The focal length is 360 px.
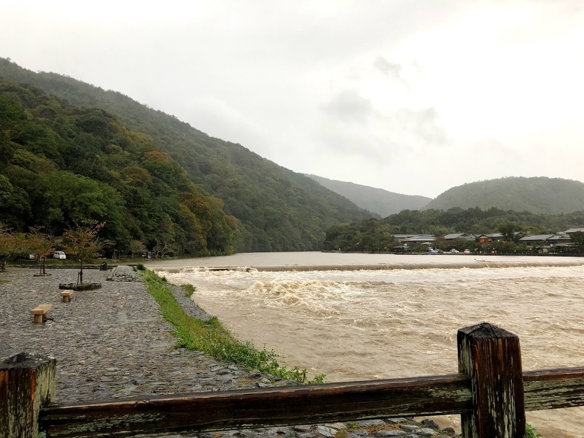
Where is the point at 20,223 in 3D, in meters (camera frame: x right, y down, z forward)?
(-26.11, 0.41, 34.25)

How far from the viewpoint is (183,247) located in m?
55.8

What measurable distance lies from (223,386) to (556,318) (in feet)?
45.6

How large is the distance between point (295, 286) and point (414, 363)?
46.2 feet

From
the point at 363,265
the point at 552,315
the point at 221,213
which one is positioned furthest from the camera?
the point at 221,213

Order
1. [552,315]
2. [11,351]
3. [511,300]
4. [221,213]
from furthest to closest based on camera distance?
[221,213] > [511,300] > [552,315] > [11,351]

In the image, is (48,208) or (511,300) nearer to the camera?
(511,300)

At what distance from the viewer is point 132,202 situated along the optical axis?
5038 cm

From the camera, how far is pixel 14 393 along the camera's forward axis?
128 cm

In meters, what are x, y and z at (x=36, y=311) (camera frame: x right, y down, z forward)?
(-6.38, 2.30, 8.91)

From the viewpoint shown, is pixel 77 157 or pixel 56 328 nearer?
pixel 56 328

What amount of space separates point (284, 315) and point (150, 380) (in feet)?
30.3

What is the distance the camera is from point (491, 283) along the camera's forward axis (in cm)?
2516

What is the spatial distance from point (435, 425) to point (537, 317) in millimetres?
11929

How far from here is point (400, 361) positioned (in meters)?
8.48

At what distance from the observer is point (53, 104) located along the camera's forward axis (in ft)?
218

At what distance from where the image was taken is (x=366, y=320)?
41.7 feet

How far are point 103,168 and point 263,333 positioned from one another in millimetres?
48372

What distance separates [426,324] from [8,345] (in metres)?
11.6

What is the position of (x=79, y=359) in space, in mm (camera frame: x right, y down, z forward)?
(-3619, 2395, 6074)

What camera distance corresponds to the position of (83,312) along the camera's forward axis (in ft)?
35.2

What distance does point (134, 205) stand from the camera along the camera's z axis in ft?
166

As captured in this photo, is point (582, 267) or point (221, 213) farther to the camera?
point (221, 213)
